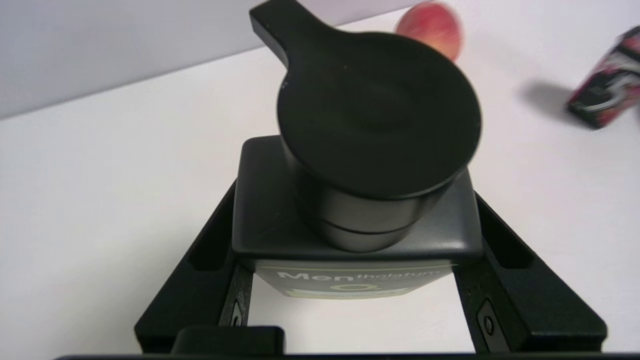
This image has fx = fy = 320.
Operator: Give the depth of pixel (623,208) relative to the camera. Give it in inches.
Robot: 11 in
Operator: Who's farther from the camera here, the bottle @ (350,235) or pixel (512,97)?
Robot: pixel (512,97)
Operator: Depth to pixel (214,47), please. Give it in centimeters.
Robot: 40 cm
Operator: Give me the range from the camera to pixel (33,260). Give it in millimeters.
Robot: 288 mm
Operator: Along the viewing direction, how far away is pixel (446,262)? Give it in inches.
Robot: 3 in
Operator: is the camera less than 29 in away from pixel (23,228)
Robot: yes
